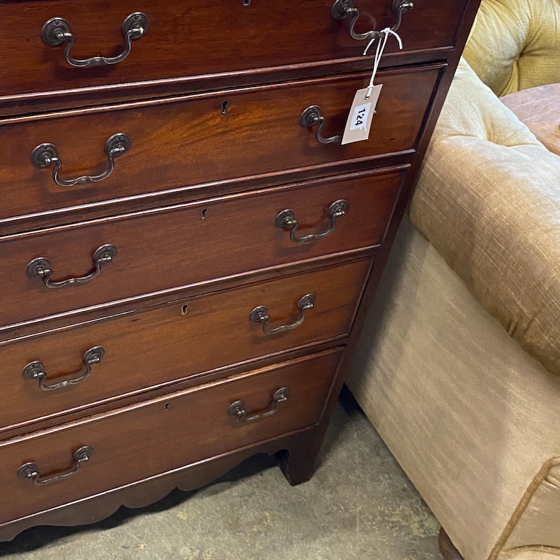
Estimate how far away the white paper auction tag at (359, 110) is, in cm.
101.5
